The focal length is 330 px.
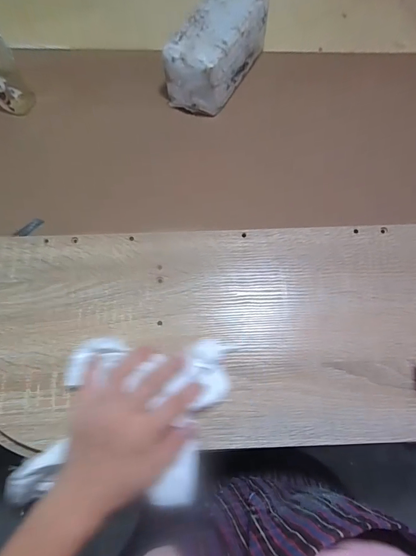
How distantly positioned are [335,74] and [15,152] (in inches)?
24.85

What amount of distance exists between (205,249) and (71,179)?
46.1 centimetres

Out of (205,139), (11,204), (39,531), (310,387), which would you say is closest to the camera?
(39,531)

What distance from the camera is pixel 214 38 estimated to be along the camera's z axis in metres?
0.642

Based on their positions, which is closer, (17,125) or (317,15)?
(17,125)

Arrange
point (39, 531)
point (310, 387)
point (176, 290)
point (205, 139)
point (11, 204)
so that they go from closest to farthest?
point (39, 531) → point (310, 387) → point (176, 290) → point (11, 204) → point (205, 139)

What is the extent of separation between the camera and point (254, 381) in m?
0.322

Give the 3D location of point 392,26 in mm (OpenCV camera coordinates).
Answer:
(394, -516, 801)

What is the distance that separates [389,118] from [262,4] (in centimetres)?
30.6

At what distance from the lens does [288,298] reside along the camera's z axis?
1.175ft

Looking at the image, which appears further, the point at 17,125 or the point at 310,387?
the point at 17,125

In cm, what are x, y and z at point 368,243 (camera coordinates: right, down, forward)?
(18.2, -3.3, 37.9)

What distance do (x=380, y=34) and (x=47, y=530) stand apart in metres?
1.037

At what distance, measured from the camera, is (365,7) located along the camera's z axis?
0.834 metres

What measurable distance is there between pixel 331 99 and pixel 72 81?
49.8 cm

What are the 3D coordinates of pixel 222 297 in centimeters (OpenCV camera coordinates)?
(1.6, 2.6, 36.0)

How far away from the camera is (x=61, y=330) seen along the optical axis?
1.146ft

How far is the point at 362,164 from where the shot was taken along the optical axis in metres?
0.663

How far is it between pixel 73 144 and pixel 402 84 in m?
0.611

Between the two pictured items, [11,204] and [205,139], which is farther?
[205,139]

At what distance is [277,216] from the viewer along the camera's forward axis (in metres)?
0.782

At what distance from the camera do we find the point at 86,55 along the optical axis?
2.315 ft

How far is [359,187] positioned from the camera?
66.7cm
